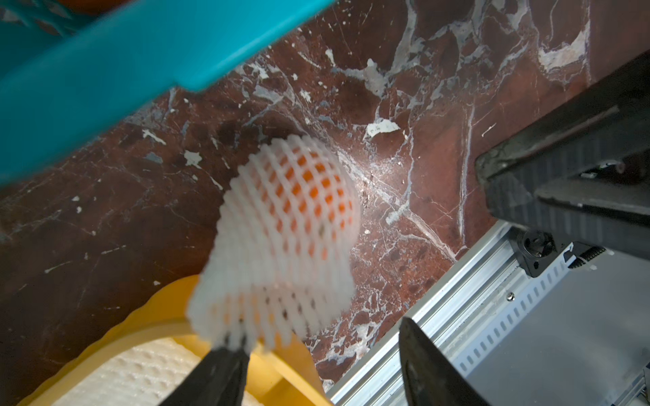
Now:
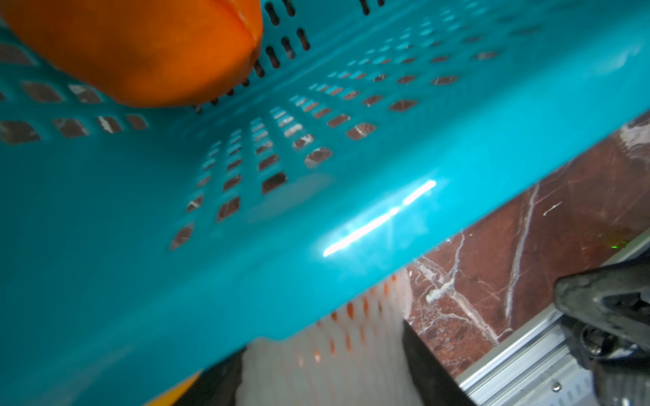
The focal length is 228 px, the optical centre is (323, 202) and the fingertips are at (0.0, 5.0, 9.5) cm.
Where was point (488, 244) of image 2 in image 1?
[436, 166]
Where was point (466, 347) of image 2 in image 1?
[427, 267]
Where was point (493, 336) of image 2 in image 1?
[450, 254]
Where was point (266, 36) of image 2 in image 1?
out of view
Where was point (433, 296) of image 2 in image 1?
[392, 218]
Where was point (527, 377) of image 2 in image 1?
[485, 291]
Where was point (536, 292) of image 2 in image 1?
[484, 210]
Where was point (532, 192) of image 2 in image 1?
[469, 114]
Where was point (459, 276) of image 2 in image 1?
[413, 198]
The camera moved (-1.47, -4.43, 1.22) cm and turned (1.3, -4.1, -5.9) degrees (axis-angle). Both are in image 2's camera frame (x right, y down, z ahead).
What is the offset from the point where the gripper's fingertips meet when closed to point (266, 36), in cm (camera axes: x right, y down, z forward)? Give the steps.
In image 1: out of view, so can't triangulate
Depth by eye ≈ 11.3 cm
Right of the camera ≈ -2.8 cm
Down from the camera ≈ -7.7 cm
Offset = (right, down, depth) − fingertips = (-2.8, -7.7, 11.3) − (0.0, 5.0, 9.5) = (-2.8, -12.7, 1.8) cm
Between the fingers? no
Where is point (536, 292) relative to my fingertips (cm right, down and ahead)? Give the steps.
In image 1: (484, 210)
Lens distortion: small, but non-square pixels can throw off triangulation
Depth by eye ≈ 19.6 cm
Right of the camera ≈ 18.4 cm
Down from the camera ≈ 7.3 cm
Offset = (right, down, depth) − fingertips = (18.4, 7.3, 19.6) − (0.0, 5.0, 9.5) = (18.4, 2.3, 10.1) cm
Between the fingers? no
